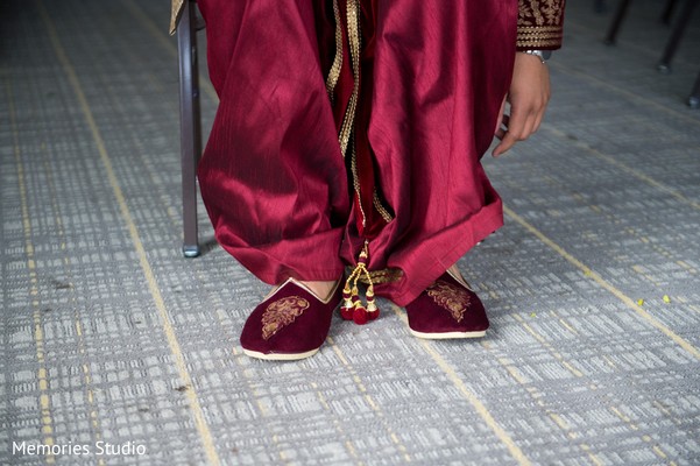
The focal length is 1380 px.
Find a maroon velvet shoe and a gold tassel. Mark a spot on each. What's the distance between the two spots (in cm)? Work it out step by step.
Maroon velvet shoe: at (289, 323), depth ~ 184.6 cm
Gold tassel: at (353, 294), depth ~ 194.1 cm
Offset in the image plane ~ 9.2 cm
Depth offset = 194.1 - 184.6 = 9.5 cm
Straight-line distance = sqrt(offset in the image plane**2 + depth offset**2) = sqrt(9.2**2 + 9.5**2) = 13.2 cm
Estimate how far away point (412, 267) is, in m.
1.902
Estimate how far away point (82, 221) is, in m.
2.241
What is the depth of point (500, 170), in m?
2.529
